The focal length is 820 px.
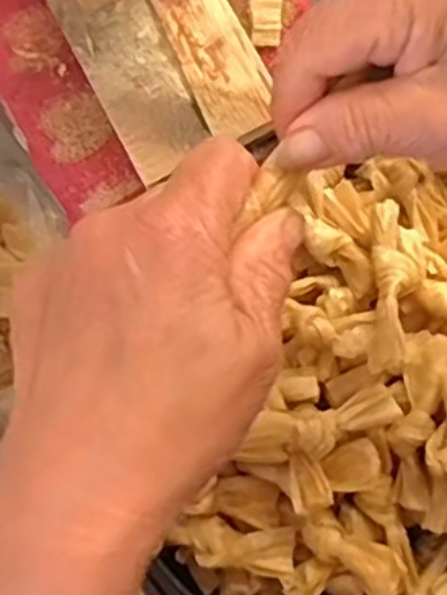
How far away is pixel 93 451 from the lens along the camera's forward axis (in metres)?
0.221

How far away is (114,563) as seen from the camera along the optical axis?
0.723 feet

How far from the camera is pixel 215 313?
22.9 centimetres

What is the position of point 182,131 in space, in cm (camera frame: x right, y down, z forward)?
(-1.7, -7.2, 34.6)

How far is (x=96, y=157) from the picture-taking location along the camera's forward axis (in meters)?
0.364

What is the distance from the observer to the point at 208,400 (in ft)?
0.739

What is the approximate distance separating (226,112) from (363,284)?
0.409 feet

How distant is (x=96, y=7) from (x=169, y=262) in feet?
0.561

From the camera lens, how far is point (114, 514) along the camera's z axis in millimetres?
219

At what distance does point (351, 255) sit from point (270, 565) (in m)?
0.156

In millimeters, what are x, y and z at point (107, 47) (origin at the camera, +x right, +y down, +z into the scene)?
(-51, -109, 346)

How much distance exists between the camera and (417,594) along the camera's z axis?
412 mm

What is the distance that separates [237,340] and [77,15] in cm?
19.1

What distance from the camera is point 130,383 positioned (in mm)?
222

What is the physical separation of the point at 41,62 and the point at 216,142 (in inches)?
6.05

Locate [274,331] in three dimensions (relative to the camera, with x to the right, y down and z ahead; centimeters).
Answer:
(1.5, 0.9, 24.1)

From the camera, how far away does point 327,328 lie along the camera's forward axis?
40.5 centimetres
